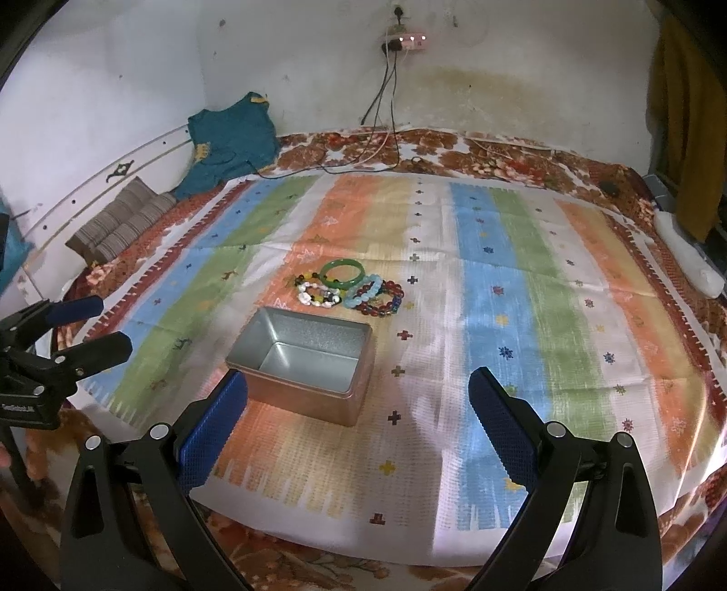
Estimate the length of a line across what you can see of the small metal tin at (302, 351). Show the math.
True size ≈ 11.1 cm
Endpoints: (287, 410), (312, 314)
Apparent size = √((312 - 287)² + (410 - 314)²) = 99 px
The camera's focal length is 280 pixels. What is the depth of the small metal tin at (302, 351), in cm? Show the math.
Distance = focal length · true size / apparent size = 280 · 11.1 / 99 = 31.4 cm
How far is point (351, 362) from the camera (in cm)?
33.3
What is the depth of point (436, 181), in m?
0.73
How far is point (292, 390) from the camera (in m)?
0.25
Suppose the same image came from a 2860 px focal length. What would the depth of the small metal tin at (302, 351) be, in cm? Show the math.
Distance = focal length · true size / apparent size = 2860 · 11.1 / 99 = 320.7 cm
